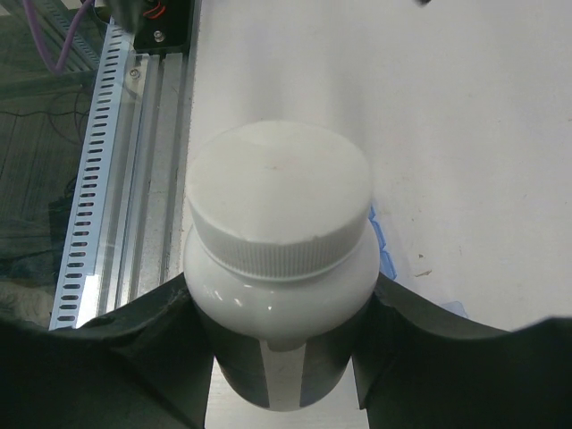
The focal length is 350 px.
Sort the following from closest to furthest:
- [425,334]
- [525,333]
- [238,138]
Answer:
[525,333] < [425,334] < [238,138]

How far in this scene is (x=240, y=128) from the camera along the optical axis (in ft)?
0.28

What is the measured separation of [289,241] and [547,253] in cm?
33.9

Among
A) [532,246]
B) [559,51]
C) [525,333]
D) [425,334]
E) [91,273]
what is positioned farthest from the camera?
[559,51]

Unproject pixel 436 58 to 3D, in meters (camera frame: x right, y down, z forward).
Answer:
(0.167, -0.177, 0.385)

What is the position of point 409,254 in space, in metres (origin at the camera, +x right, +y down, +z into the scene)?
(0.114, 0.034, 0.323)

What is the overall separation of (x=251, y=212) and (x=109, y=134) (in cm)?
39.7

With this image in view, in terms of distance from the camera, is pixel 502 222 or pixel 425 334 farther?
pixel 502 222

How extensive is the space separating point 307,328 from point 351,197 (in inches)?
1.28

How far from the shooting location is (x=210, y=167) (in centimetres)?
7.8

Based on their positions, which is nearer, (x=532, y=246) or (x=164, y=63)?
(x=532, y=246)

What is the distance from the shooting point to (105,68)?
433 mm

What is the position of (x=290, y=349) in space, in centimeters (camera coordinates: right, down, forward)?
(0.1, 3.3, 8.8)

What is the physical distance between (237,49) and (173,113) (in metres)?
0.11

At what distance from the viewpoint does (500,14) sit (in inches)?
15.54

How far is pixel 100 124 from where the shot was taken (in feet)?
1.34

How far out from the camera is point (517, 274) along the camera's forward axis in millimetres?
307

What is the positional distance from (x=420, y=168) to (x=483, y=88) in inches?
4.64

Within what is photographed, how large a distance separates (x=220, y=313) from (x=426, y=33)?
16.91 inches

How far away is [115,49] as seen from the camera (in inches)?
17.38

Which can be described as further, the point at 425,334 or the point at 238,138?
the point at 238,138

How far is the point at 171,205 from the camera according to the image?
36.5cm

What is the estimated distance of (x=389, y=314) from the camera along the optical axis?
82 millimetres
